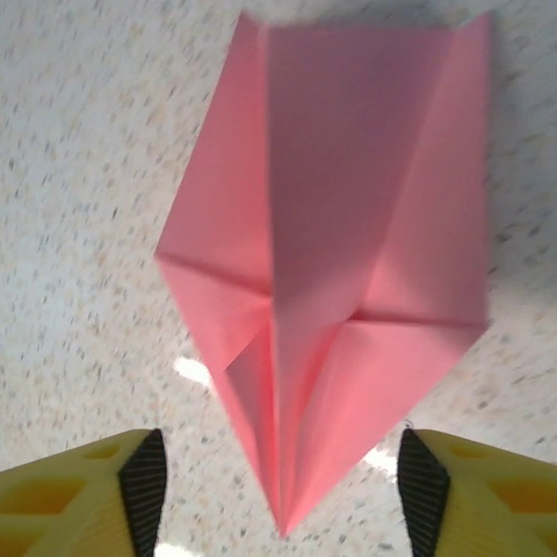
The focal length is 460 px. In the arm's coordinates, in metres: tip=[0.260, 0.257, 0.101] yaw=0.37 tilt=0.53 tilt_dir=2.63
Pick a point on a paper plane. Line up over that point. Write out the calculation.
Paper plane: pixel (332, 255)
Where the gripper would land: (357, 363)
Error right in the image ≈ -0.007 m
Error up in the image ≈ 0.040 m
Image right, in the arm's axes = (cos(yaw), sin(yaw)) = (cos(0.37), sin(0.37)) = (0.932, 0.362)
Image up, in the arm's axes = (-sin(yaw), cos(yaw)) = (-0.362, 0.932)
Move = error right · image right + error up · image up = -0.007 · (0.932, 0.362) + 0.040 · (-0.362, 0.932) = (-0.021, 0.035) m
Goal = tip + move = (0.260, 0.257) + (-0.021, 0.035) = (0.239, 0.292) m
Distance to move = √((-0.021)² + 0.035²) = 0.041 m
Lined up before the move (within 0.02 m)? 0.041 ≥ 0.02, so no
